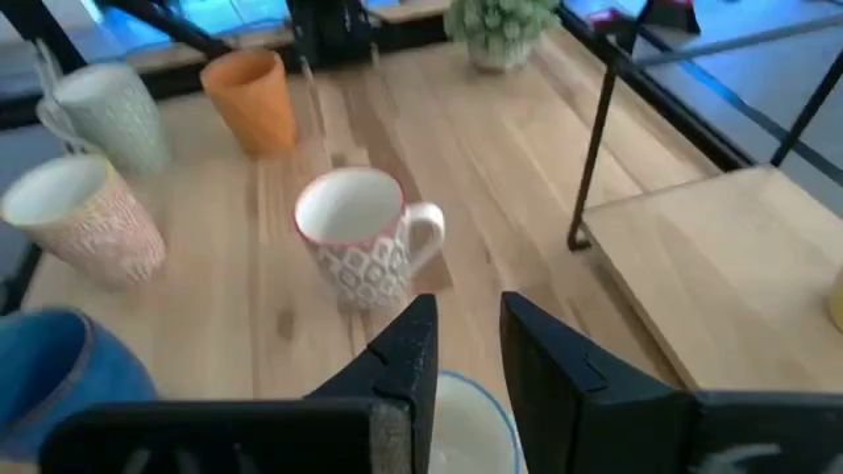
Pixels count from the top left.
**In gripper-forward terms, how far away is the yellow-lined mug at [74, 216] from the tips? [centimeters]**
About 22.3 centimeters, forward only.

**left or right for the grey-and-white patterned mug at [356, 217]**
Hmm, left.

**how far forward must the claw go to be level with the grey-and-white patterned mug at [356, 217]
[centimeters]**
Looks like 23.6 centimeters.

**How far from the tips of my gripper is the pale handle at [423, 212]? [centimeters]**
I'd put it at 21.4 centimeters.

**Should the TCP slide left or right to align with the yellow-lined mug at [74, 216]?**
From what I can see, left.

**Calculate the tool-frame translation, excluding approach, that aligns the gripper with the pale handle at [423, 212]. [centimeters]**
In the gripper's frame, pointing the fingers straight at the pale handle at [423, 212] calls for a shift of 1.5 centimeters left and 3.9 centimeters down.

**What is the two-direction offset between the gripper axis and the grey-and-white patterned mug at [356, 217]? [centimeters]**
Move the gripper 7.1 centimeters left and 5.2 centimeters down.

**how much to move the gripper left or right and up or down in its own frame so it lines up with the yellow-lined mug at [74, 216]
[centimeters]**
The sideways and vertical offset from the gripper's axis to the yellow-lined mug at [74, 216] is 29.3 centimeters left and 4.6 centimeters down.

